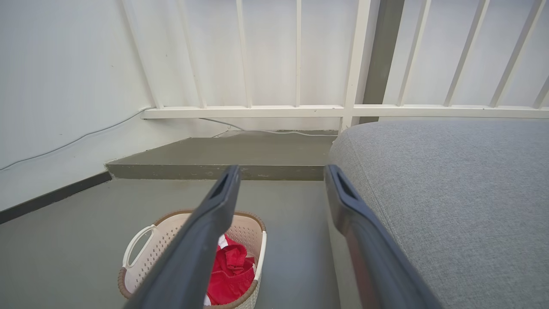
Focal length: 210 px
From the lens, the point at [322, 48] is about 36 inches away.
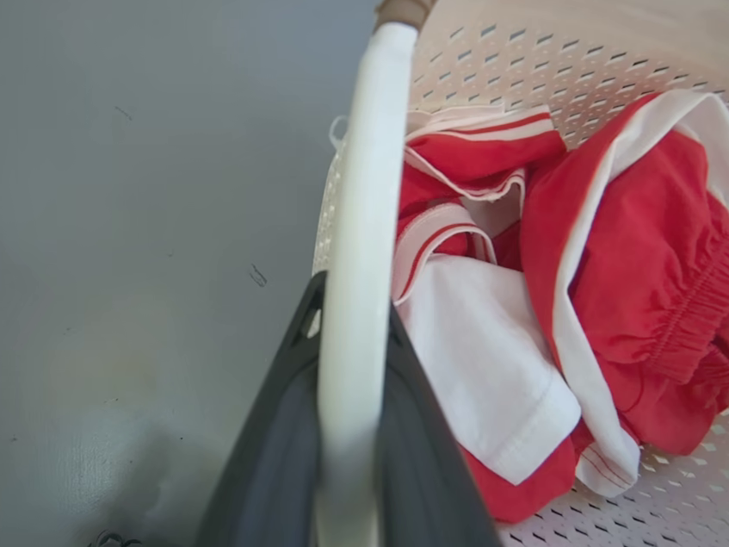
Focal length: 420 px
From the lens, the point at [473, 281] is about 8 inches away.
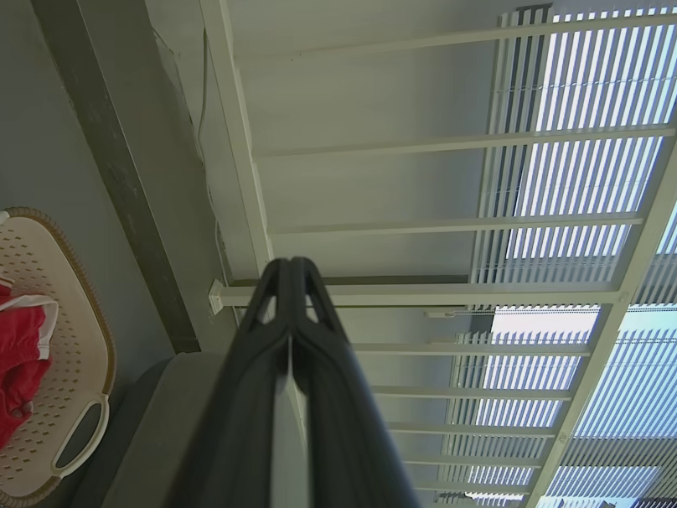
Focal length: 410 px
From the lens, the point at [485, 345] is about 46 inches away.
